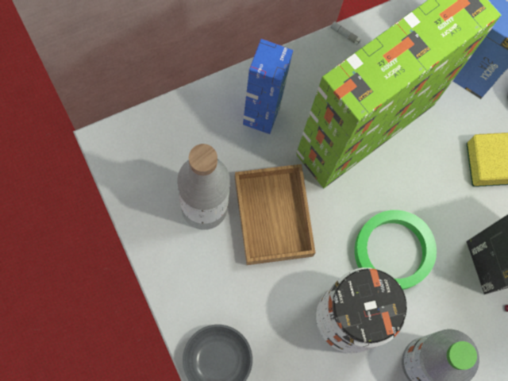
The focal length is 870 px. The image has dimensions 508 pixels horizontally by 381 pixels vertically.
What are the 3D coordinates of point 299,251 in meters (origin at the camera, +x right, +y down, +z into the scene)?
(0.058, 0.078, 1.117)

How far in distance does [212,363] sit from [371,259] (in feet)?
0.796

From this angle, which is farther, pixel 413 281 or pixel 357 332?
pixel 413 281

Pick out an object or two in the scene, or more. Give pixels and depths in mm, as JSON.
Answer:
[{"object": "bottle", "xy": [203, 188], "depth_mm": 958}, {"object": "box", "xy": [390, 83], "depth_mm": 881}]

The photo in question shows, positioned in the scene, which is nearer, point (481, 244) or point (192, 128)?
point (481, 244)

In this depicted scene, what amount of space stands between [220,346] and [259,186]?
212 mm

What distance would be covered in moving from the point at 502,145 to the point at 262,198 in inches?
12.51

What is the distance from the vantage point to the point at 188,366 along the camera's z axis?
3.493 feet

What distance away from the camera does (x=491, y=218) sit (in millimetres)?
1143

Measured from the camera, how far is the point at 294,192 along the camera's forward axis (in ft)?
3.725

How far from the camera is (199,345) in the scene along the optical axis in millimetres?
1079

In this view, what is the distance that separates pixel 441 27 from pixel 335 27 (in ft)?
1.001

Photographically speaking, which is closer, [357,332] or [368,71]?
[368,71]

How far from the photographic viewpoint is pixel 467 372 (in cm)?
96.4

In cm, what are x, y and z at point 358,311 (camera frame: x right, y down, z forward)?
(11.6, 13.4, 96.6)

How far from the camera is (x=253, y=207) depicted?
112.8cm

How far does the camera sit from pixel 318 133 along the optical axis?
39.73 inches

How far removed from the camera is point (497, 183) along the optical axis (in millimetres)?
1142
